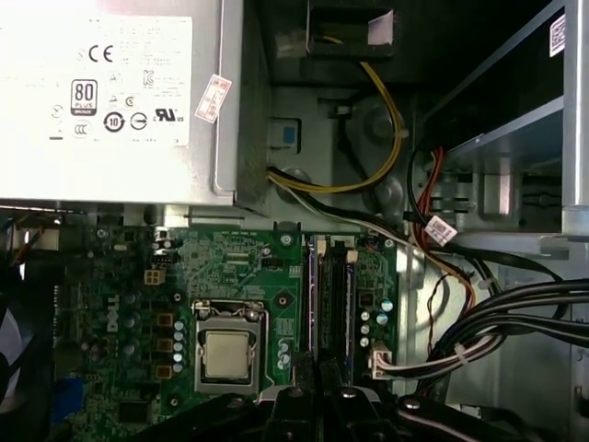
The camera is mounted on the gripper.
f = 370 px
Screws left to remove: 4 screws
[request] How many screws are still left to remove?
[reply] There are 4 screws left to remove.
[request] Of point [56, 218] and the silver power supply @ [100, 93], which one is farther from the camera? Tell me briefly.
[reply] Comparing the silver power supply @ [100, 93] with point [56, 218], the object at greater depth is point [56, 218].
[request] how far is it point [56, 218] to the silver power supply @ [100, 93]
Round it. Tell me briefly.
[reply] Between point [56, 218] and the silver power supply @ [100, 93], the distance is 15 cm.
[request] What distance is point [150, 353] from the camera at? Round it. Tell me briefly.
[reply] Measured from the camera, point [150, 353] is 26 cm away.
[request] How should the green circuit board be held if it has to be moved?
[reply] By its edges, without bending it.
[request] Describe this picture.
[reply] A robot's gripper reaches into an open desktop computer case with its internal parts exposed.
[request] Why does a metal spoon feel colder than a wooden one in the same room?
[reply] Metal conducts heat away from your hand faster than wood does.
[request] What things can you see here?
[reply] A power supply, a green motherboard, a processor, memory modules, bundles of cables, a metal case and a dark gripper.
